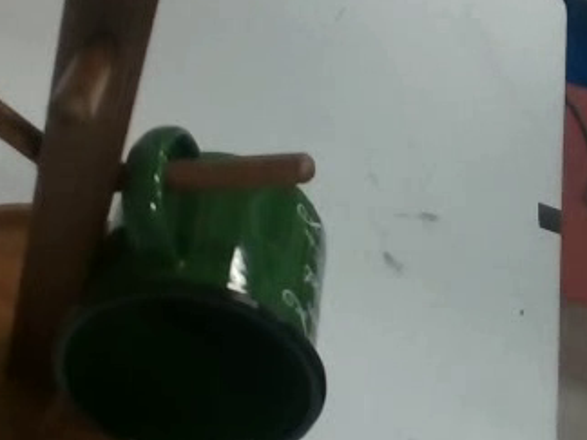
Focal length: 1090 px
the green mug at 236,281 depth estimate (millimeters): 350
